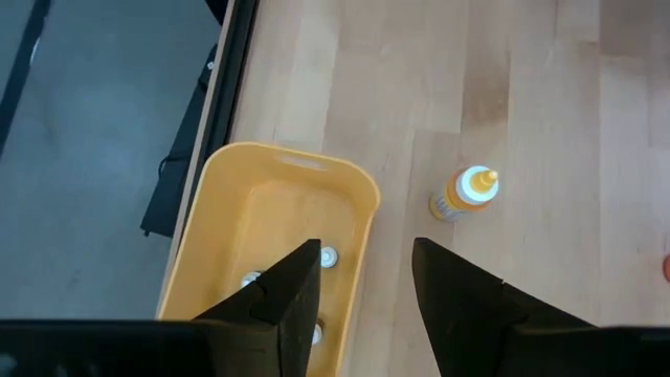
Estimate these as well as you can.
What's the distance from my viewpoint to the spot at pixel 140,165?
a: 1.25 m
b: 2.07 m
c: 0.75 m
a: 1.25 m
What depth would a depth sensor at the camera report for the spot at pixel 434,306?
a: 0.09 m
b: 0.16 m
a: 0.09 m
How long would a straight line from the spot at pixel 51,92 to the spot at pixel 286,310 be?
a: 3.59 m
b: 1.76 m
b: 1.76 m
The spot at pixel 286,332 is less than 0.1 m from camera, true?
a: Yes
b: No
a: Yes
How far off is the spot at pixel 329,292 from whoever took this picture?
a: 0.60 m
b: 0.32 m
b: 0.32 m
Depth estimate for the spot at pixel 51,92, please.
a: 0.71 m
b: 1.34 m
b: 1.34 m
